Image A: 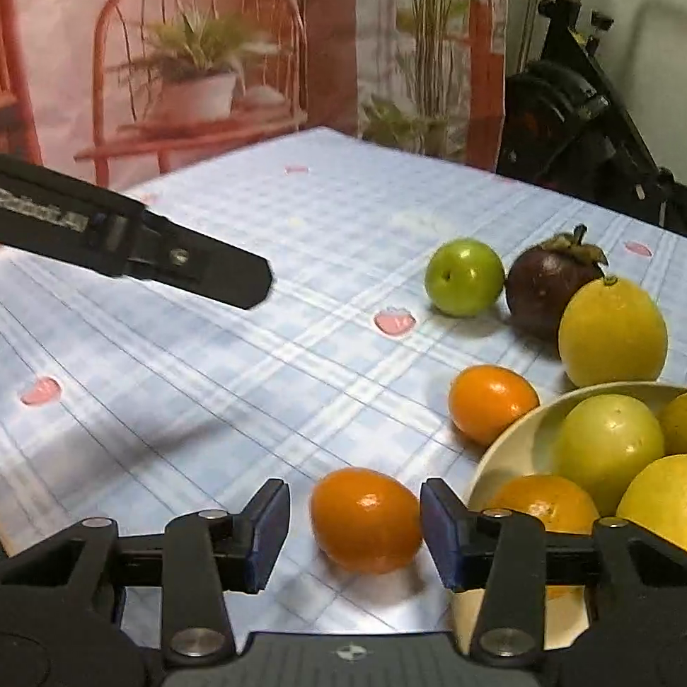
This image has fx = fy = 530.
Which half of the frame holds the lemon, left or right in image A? Right
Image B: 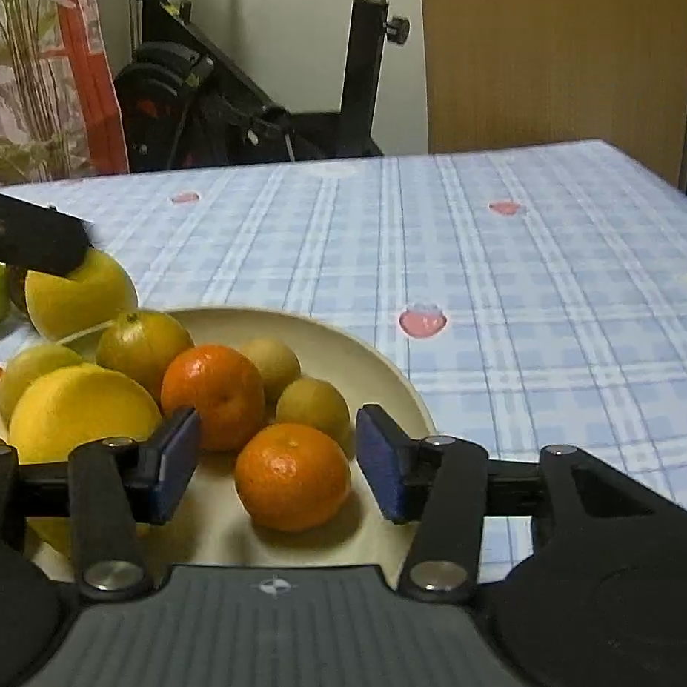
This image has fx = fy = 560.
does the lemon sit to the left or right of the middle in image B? Left
